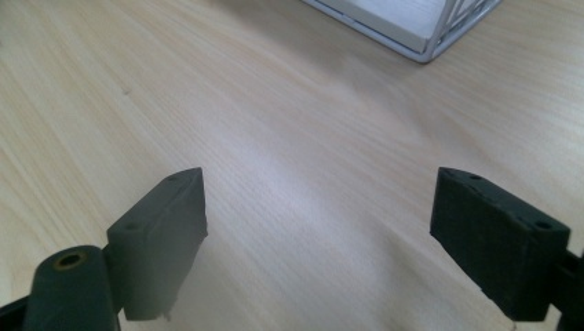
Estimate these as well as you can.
Length of the straight line joining point x=364, y=120 and point x=581, y=133?
Options: 109 mm | 225 mm | 53 mm
109 mm
Can you tell if point x=148, y=242 is closer to the camera than point x=95, y=79?
Options: No | Yes
Yes
Let me know whether point x=258, y=195 is farther from the camera than 200 mm.
Options: No | Yes
No
In this picture, how far from the camera is point x=267, y=98?
Options: 166 mm | 80 mm
166 mm
From this vantage point, how far off is point x=364, y=120?
Options: 157 mm | 82 mm
157 mm
